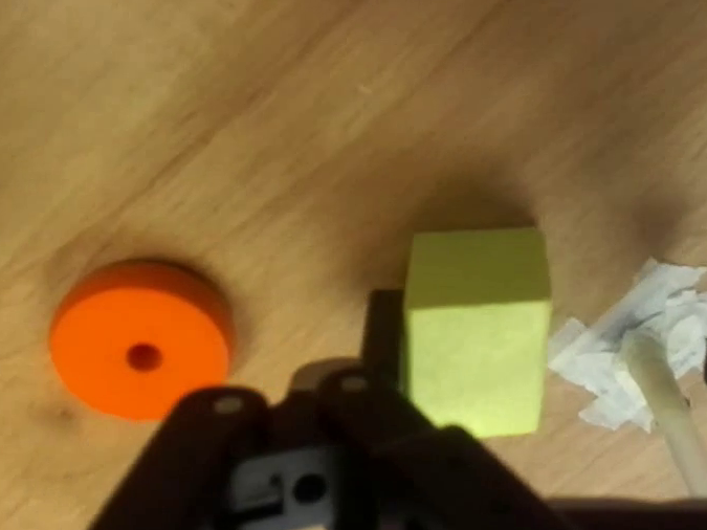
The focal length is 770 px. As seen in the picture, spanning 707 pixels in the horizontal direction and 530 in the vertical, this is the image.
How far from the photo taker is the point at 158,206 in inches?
6.23

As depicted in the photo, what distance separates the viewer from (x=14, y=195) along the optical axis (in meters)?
0.15

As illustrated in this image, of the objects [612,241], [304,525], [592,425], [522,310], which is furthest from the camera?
[592,425]

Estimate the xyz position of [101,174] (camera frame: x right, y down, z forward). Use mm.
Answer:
(-49, -18, 154)

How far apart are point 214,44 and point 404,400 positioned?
0.07 metres

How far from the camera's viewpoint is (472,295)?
14.6 centimetres

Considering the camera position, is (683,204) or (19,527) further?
(19,527)

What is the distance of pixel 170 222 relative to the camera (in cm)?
16.0

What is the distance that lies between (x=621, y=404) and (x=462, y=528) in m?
0.12

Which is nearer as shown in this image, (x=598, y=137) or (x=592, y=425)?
(x=598, y=137)

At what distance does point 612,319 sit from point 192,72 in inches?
4.32

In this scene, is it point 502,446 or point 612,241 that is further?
point 502,446

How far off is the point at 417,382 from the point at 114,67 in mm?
82

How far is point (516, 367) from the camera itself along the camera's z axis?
5.93 inches

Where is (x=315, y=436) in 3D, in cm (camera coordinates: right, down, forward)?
(-0.5, 2.6, 11.7)

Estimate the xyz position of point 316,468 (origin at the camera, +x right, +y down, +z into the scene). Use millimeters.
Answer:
(-5, 31, 117)

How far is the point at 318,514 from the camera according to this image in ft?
0.40

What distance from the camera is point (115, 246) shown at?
0.533 ft

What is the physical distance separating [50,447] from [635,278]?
0.473 feet

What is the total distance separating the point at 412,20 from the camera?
0.458ft

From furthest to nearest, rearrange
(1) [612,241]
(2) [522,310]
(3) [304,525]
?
1. (1) [612,241]
2. (2) [522,310]
3. (3) [304,525]

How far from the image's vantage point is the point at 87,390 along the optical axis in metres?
0.17

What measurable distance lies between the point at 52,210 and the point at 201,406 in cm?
6.5
